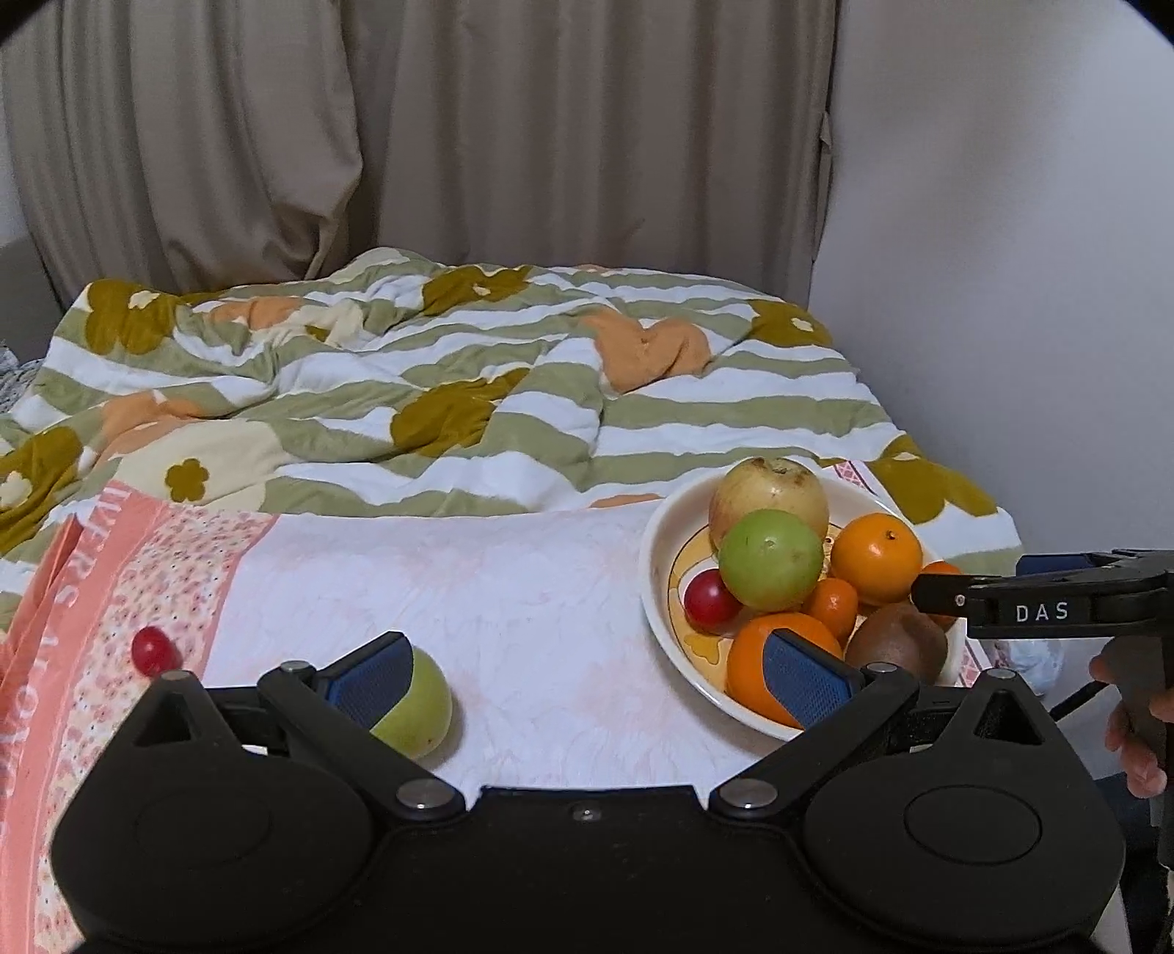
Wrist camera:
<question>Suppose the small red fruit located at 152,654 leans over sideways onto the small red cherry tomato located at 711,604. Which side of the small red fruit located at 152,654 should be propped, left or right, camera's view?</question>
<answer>Right.</answer>
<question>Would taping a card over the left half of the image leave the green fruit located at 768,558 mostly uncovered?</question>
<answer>Yes.</answer>
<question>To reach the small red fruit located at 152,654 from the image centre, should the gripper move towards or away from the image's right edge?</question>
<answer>Away from.</answer>
